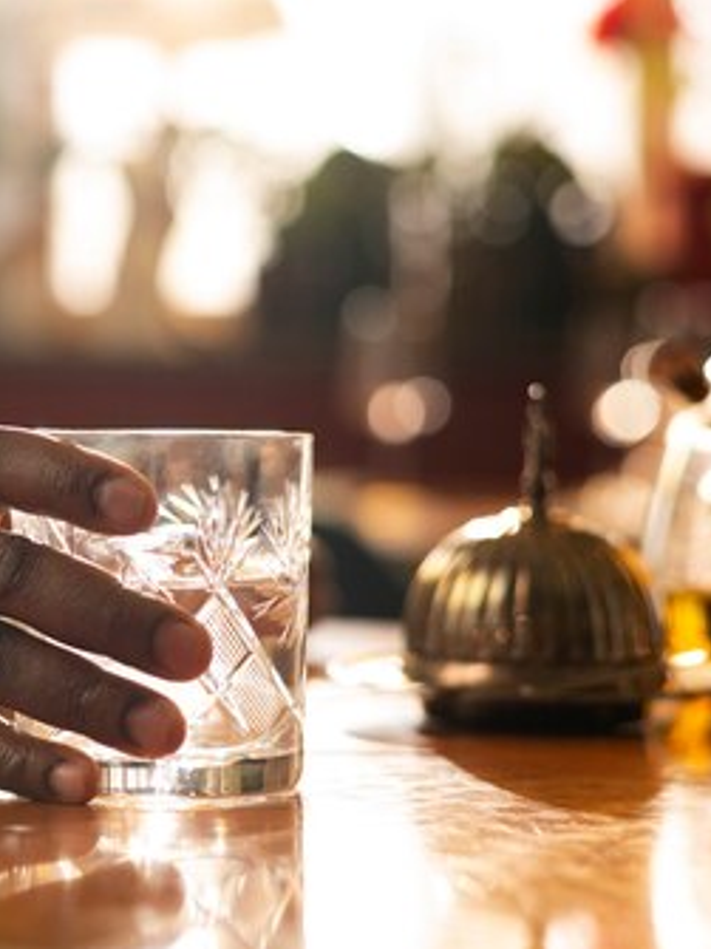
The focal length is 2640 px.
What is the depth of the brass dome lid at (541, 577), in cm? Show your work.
Opposite edges: (534, 383), (534, 729)
True span ≈ 14.2 cm
Apparent span = 729 − 383 = 346 px
Depth = focal length × true span / apparent span = 2640 × 14.2 / 346 = 108.3 cm
